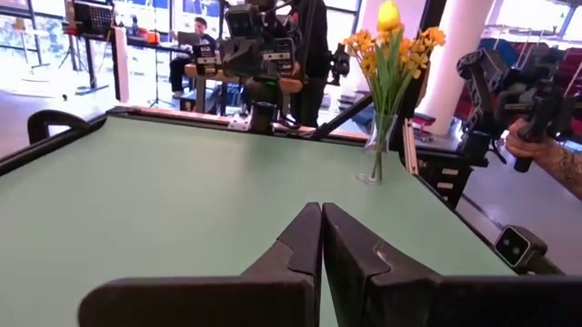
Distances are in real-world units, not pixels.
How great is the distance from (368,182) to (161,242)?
404mm

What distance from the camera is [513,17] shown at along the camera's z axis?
4.331 m

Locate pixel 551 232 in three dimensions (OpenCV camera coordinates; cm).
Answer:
(214.6, 55.8, 242.7)

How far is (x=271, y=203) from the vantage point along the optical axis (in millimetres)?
473

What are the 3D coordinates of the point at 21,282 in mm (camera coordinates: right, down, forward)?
(-256, 110, 274)

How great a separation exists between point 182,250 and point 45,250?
0.457ft

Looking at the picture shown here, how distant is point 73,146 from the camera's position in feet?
1.793

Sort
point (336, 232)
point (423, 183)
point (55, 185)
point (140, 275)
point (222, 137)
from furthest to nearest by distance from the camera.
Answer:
point (222, 137) → point (423, 183) → point (55, 185) → point (140, 275) → point (336, 232)

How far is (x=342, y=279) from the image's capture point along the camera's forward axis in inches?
3.03

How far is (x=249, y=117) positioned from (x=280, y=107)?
0.126m

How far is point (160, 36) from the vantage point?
376.2 cm

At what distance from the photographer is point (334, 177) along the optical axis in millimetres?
600

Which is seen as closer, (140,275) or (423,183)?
(140,275)

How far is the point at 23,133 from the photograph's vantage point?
2.465m

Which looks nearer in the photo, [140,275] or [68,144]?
[140,275]

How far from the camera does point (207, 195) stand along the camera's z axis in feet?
1.515

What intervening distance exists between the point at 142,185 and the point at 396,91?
47.4 centimetres
